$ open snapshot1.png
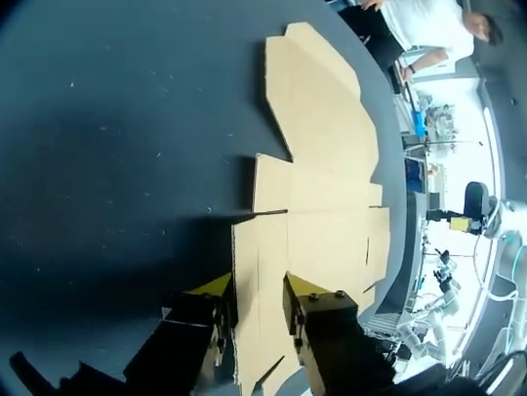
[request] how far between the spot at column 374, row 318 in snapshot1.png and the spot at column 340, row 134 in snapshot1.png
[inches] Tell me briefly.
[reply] 77.7 inches
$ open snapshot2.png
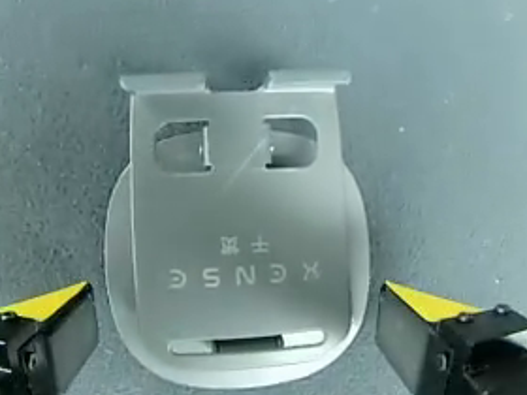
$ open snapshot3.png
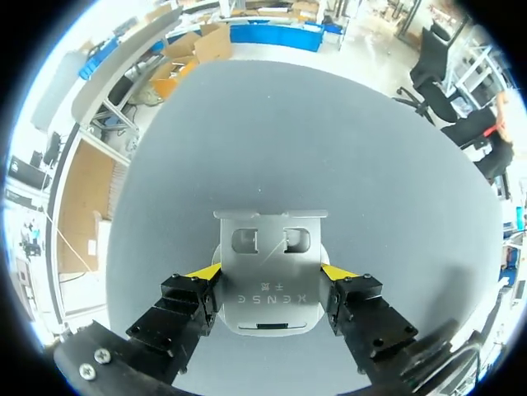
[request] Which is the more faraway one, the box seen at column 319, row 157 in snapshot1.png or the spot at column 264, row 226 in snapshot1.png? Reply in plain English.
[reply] The box seen at column 319, row 157 in snapshot1.png, by depth.
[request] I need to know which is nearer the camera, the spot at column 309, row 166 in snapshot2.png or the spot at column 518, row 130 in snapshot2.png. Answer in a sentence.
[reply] I'd say the spot at column 309, row 166 in snapshot2.png.
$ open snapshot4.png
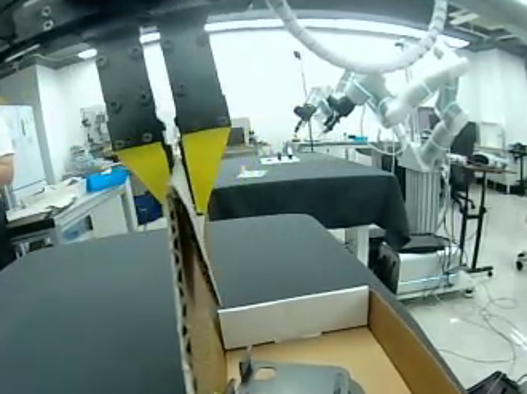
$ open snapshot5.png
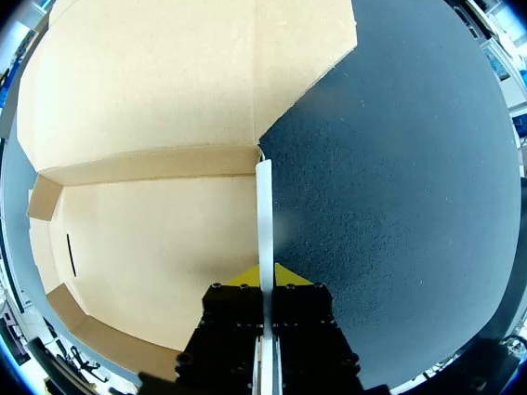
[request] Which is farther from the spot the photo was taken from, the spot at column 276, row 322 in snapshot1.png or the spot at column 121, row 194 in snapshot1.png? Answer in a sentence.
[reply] It would be the spot at column 276, row 322 in snapshot1.png.
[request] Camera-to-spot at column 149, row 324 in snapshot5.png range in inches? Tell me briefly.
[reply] 4.2 inches, roughly.
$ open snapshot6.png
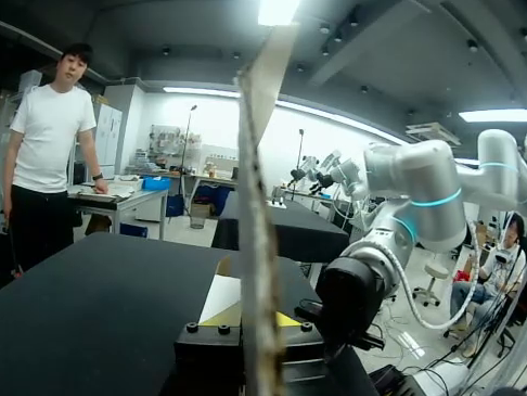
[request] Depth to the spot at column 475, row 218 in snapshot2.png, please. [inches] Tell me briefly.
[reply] About 5.5 inches.
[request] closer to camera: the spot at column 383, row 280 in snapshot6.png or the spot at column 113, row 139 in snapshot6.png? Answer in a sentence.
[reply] That's the spot at column 383, row 280 in snapshot6.png.
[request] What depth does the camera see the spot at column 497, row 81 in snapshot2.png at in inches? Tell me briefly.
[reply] Depth: 5.6 inches.
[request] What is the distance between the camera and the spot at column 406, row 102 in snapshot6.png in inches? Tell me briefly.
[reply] About 161.4 inches from the camera.
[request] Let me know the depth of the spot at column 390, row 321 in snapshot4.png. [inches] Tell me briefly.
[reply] 9.9 inches, roughly.
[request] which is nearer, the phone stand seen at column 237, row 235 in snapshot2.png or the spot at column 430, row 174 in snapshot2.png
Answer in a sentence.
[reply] The phone stand seen at column 237, row 235 in snapshot2.png is closer to the camera.
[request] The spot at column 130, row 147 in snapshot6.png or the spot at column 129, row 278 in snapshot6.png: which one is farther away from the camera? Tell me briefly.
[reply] Probably the spot at column 130, row 147 in snapshot6.png.
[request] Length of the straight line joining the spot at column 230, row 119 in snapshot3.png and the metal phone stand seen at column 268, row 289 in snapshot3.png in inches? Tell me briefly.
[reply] approx 8.3 inches
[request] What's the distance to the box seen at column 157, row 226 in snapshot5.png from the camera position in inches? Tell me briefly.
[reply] Approximately 4.1 inches.
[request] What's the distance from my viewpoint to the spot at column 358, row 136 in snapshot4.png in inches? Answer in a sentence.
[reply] Its depth is about 160.4 inches.
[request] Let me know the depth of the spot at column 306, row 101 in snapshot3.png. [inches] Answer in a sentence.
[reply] The camera is 8.7 inches from the spot at column 306, row 101 in snapshot3.png.
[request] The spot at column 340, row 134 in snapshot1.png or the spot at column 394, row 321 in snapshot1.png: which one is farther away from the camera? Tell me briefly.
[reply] Probably the spot at column 394, row 321 in snapshot1.png.
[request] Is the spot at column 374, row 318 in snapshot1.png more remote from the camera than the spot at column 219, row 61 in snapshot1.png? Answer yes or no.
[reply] Yes.
